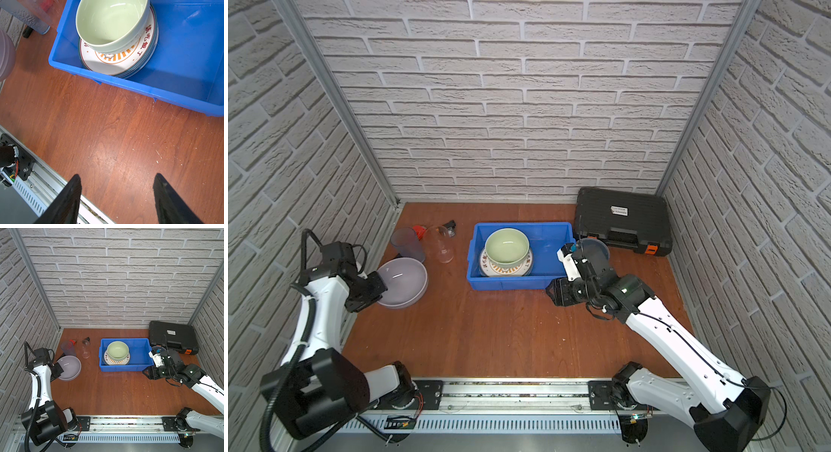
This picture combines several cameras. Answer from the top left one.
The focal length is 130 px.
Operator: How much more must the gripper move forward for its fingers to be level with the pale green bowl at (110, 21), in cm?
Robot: approx. 29.6 cm
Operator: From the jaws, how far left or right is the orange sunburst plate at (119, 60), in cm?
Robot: 1.1 cm right
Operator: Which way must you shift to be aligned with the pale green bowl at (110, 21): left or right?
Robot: left
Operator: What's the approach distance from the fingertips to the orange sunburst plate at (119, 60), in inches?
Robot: approx. 10.0 in
